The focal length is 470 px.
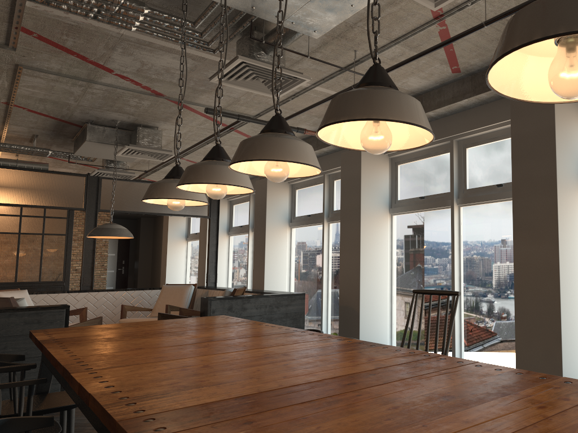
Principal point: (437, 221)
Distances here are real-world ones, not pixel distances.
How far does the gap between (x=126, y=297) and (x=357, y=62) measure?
5866mm

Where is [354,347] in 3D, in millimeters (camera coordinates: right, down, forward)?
(-381, 582, 2162)

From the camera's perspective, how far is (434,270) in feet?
18.6

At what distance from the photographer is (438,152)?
5748mm

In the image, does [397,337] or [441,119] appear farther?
[397,337]

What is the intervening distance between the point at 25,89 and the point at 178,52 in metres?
2.30

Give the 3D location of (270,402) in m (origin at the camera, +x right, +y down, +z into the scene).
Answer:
(-0.46, 0.50, 1.30)

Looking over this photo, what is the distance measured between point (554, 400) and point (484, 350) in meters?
3.87

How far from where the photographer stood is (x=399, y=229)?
6.17 m

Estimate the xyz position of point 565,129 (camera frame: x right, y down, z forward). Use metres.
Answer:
(1.10, -0.79, 4.08)

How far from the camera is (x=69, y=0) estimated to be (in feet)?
10.0

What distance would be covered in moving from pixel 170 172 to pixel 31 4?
2.00m

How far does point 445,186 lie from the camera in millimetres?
5648

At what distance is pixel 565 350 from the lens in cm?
383

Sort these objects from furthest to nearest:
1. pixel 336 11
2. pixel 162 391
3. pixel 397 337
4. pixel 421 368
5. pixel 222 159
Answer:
pixel 397 337, pixel 336 11, pixel 222 159, pixel 421 368, pixel 162 391

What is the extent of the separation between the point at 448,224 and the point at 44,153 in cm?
629

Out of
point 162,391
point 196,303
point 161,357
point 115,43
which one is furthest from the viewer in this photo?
point 196,303

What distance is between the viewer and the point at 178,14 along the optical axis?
142 inches

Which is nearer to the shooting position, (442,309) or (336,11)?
(336,11)

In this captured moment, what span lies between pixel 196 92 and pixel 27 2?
71.7 inches

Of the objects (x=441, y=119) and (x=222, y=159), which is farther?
(x=441, y=119)

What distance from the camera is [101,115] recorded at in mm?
5988

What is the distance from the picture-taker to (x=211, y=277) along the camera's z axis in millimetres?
9137
